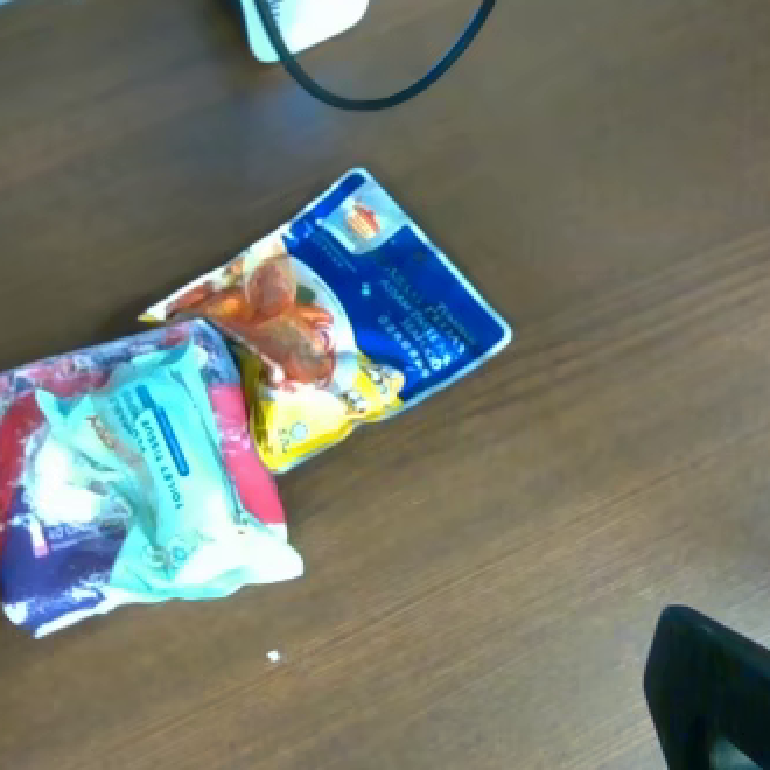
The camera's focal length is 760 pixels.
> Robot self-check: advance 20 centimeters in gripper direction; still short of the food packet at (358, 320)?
yep
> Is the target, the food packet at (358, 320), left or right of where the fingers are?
right
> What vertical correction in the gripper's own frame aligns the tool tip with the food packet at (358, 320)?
down 7.7 centimeters
